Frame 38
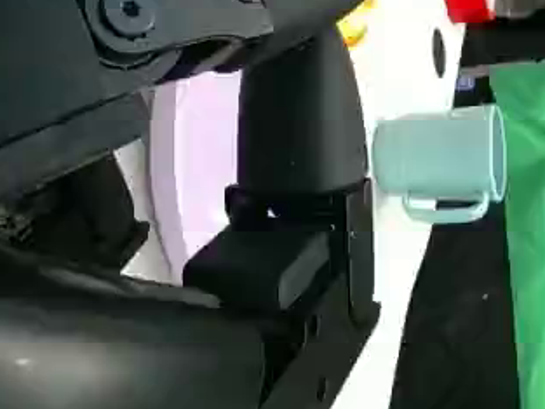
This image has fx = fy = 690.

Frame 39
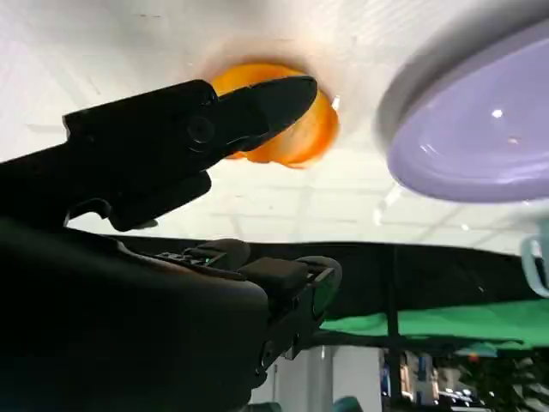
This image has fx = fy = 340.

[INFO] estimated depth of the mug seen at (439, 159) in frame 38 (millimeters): 544
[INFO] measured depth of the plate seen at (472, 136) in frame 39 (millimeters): 251
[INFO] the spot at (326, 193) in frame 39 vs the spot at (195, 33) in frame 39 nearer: spot at (195, 33) in frame 39
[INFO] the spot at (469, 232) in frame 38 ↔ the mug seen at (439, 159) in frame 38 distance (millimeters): 531
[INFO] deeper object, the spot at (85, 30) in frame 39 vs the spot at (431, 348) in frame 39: spot at (431, 348) in frame 39
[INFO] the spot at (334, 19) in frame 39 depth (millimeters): 174
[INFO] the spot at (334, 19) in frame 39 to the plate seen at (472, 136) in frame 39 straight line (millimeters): 147
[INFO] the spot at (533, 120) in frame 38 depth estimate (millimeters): 1132
